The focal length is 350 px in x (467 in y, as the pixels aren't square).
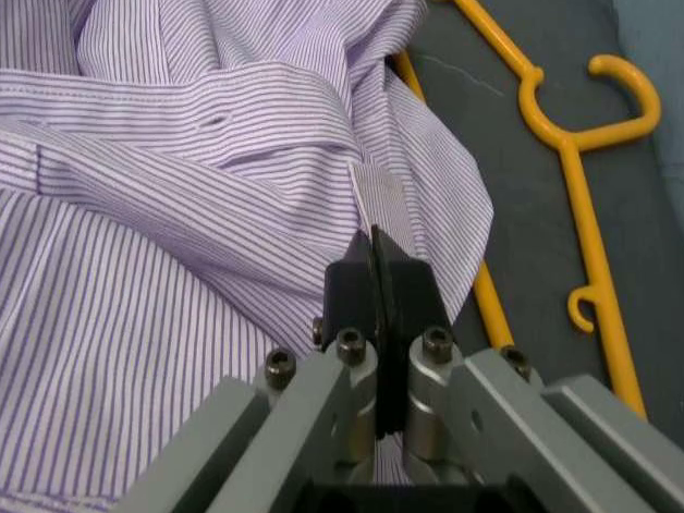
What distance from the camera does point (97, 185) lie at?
0.138 meters

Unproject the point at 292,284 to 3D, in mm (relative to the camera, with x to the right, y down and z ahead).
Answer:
(-20, 9, 145)

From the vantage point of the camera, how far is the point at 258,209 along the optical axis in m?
0.147

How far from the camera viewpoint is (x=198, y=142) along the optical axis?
162 millimetres

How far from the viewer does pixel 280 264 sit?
144mm

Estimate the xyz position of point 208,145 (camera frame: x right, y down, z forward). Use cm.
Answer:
(-6.1, -3.8, 16.1)

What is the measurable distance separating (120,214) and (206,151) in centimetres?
4.2

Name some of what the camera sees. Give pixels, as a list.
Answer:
- shirt (187, 157)
- yellow hanger (569, 178)

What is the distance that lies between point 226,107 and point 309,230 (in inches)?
2.35

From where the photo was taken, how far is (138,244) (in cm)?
14.3

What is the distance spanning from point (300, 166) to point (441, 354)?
0.298 ft

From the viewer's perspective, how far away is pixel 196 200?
14.0cm

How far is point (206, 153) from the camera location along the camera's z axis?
0.162 metres

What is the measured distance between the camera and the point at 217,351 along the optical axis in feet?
0.452

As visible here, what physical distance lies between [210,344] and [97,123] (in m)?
0.099
